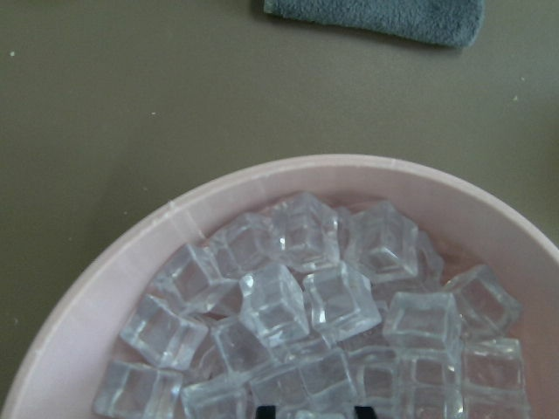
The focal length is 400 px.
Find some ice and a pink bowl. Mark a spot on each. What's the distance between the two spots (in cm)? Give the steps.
Ice: at (134, 390), depth: about 15.9 cm
Pink bowl: at (61, 371), depth: about 12.4 cm
Difference in the image plane: about 2.4 cm
Depth difference = 15.9 - 12.4 = 3.5 cm
Total distance = sqrt(difference in the image plane^2 + depth difference^2) = sqrt(2.4^2 + 3.5^2) = 4.2 cm
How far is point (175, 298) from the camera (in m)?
0.159
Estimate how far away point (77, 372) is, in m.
0.135
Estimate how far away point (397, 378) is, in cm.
16.5
